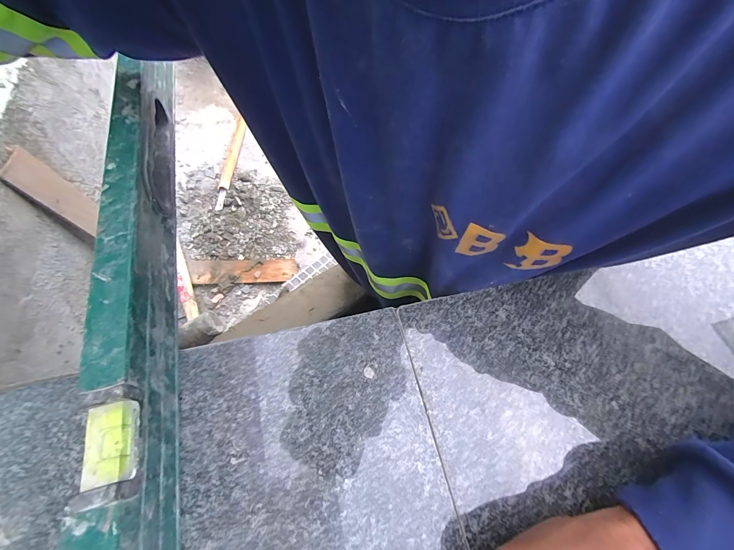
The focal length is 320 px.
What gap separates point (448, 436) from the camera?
20.4cm

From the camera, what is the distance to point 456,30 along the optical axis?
12.7 centimetres

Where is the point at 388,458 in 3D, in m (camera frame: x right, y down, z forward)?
(0.013, 0.114, 0.196)

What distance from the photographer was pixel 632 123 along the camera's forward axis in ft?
0.417

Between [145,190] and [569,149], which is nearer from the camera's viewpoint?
[569,149]

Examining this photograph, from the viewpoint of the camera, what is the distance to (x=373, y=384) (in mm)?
217

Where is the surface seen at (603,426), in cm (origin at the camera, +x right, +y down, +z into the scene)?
(15.8, 10.1, 21.2)

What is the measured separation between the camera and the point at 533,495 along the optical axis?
0.191 meters

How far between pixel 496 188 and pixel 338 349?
0.146m

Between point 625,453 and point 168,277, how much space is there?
13.09 inches

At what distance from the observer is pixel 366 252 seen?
0.969 ft

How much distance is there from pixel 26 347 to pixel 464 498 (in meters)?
0.513

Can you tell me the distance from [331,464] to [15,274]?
46.7cm

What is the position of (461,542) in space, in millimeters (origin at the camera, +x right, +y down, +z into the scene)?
(53, 151, 179)

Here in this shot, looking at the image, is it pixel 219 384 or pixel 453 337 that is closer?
pixel 219 384

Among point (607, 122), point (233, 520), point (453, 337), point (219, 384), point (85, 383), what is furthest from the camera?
point (453, 337)

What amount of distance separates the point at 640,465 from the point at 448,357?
0.133 metres

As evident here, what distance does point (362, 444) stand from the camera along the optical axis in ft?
0.654

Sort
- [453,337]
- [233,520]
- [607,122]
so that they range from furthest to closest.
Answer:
1. [453,337]
2. [233,520]
3. [607,122]

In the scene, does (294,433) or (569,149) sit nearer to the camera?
(569,149)

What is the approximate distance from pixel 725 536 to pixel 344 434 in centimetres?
18.0

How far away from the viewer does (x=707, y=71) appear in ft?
0.367

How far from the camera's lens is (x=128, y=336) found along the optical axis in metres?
0.168
